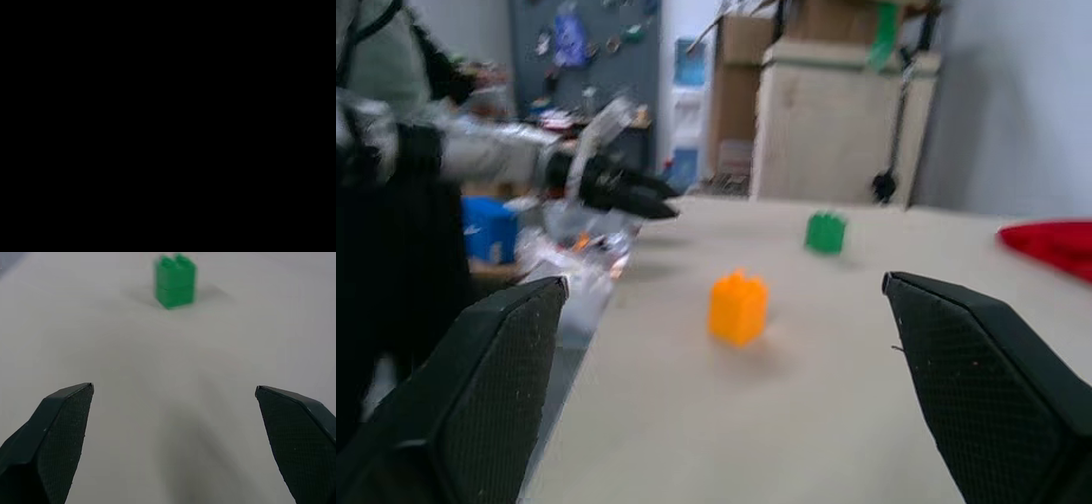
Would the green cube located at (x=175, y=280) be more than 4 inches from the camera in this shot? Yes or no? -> yes
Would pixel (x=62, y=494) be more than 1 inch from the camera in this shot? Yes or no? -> yes
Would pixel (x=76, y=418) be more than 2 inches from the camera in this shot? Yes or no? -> yes
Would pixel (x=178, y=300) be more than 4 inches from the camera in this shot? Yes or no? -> yes
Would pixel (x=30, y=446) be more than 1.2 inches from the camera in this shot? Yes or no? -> yes
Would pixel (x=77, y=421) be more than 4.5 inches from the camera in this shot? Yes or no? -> no
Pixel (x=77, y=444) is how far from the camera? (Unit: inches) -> About 3.2 inches from the camera.
